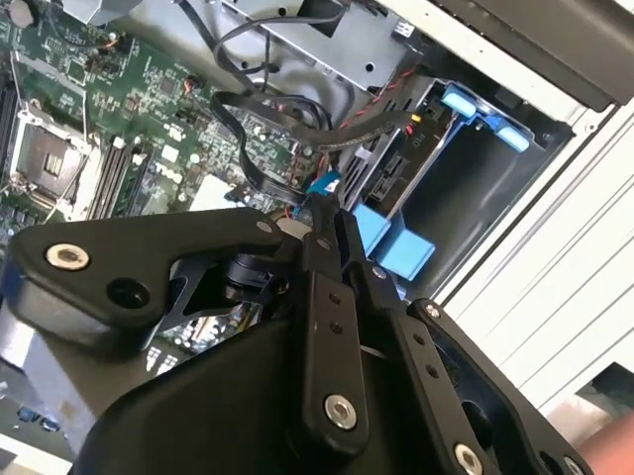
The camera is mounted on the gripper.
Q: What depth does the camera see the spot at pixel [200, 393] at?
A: 6.5 centimeters.
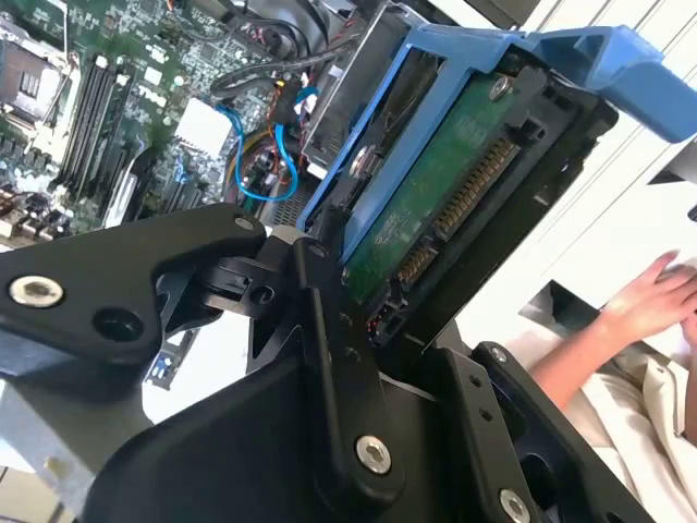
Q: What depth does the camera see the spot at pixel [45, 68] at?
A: 39.7 centimeters.
